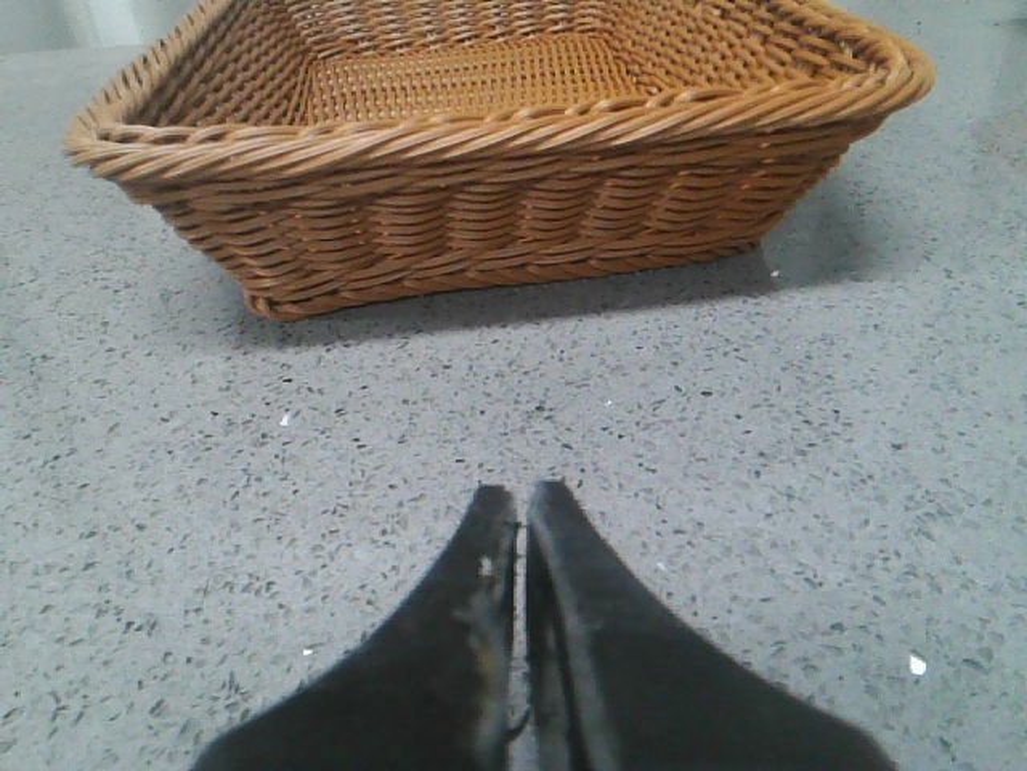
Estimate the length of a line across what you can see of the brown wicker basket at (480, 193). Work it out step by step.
Actual span ~ 21.3 cm
Edges: (71, 160), (838, 160)
Span in pixels = 838 - 71 = 767 px
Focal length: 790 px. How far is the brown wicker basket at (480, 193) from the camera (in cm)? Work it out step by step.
Depth = focal length * actual span / span in pixels = 790 * 21.3 / 767 = 21.9 cm
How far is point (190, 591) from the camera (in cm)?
17.0
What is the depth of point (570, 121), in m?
0.20
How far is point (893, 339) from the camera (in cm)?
23.2
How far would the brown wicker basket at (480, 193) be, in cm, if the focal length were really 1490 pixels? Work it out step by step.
Depth = focal length * actual span / span in pixels = 1490 * 21.3 / 767 = 41.4 cm
